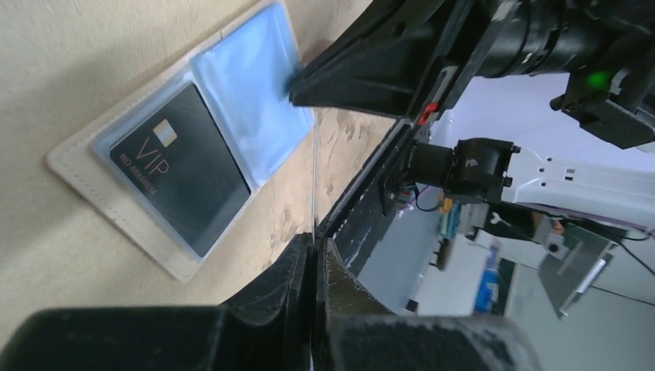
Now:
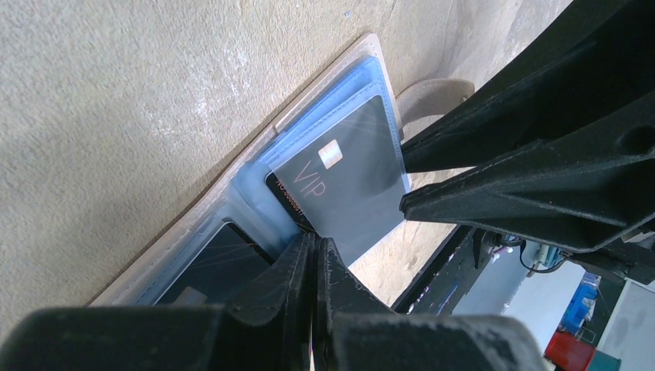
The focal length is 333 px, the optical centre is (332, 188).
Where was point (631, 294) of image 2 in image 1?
[521, 274]
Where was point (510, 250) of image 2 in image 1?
[411, 207]
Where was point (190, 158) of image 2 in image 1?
[173, 31]
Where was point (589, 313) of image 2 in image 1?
[494, 295]
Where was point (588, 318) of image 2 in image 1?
[494, 300]
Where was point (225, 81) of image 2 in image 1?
out of view
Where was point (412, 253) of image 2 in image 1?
[328, 179]
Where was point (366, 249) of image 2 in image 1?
[291, 146]
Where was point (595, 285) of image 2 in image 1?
[494, 270]
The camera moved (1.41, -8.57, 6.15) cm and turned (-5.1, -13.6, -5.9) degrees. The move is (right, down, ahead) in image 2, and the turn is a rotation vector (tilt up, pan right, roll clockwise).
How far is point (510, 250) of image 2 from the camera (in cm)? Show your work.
Match in image 1: (411, 207)
Lens distortion: small
Without the rotation = (411, 207) rotated by (5.1, 13.6, 5.9) degrees = (500, 191)
Disparity in y = 191 - 250 = -59 px
Pixels from centre = 191 - 188 = 3 px
Depth = (focal length * move down - pixels from centre * move ahead) / disparity = (333 * (-8.57) - 3 * 6.15) / (-59) = (-2853.81 - 18.45) / (-59) = -2872.26 / (-59) = 48.7 cm
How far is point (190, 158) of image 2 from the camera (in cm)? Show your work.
Match in image 1: (173, 31)
Lens distortion: small
Without the rotation = (173, 31) rotated by (5.1, 13.6, 5.9) degrees = (274, -5)
Disparity in y = -5 - 158 = -163 px
Pixels from centre = -5 - 188 = -193 px
Depth = (focal length * move down - pixels from centre * move ahead) / disparity = (333 * (-8.57) - (-193) * 6.15) / (-163) = (-2853.81 - (-1186.95)) / (-163) = -1666.86 / (-163) = 10.2 cm
